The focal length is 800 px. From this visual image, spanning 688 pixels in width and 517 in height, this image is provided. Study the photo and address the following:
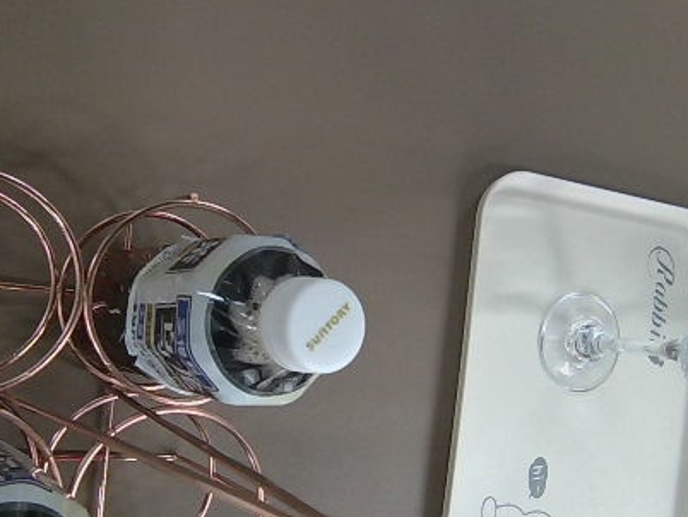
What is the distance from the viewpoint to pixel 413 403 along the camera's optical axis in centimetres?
51.2

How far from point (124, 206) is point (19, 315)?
0.081 m

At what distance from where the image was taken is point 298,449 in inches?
18.75

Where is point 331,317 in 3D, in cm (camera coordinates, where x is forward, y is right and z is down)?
(25.1, -0.4, 1.9)

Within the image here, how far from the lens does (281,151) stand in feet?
1.569

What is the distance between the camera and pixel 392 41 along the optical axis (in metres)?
0.514

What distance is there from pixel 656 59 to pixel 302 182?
301 millimetres

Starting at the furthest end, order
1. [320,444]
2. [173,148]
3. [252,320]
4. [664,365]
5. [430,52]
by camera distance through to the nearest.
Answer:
[664,365]
[430,52]
[320,444]
[173,148]
[252,320]

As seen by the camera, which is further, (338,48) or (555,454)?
(555,454)

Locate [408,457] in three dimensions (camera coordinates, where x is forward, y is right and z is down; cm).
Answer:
(51.0, 4.1, 12.8)

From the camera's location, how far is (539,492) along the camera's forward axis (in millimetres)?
553

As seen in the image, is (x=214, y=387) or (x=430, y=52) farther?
(x=430, y=52)

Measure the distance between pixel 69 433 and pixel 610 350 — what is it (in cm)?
37.4

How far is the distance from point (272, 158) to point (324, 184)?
0.036 m

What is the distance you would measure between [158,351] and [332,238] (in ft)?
0.665

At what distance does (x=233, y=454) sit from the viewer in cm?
45.9

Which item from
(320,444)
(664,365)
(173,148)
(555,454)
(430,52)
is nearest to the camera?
(173,148)

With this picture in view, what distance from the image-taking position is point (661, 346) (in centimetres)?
51.2

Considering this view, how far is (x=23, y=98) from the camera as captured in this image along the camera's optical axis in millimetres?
415

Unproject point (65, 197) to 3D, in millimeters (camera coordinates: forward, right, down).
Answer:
(422, -149, -33)

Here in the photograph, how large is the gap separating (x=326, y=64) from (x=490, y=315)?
19.5cm

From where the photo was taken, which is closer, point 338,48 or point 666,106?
point 338,48

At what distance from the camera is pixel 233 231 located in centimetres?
46.3
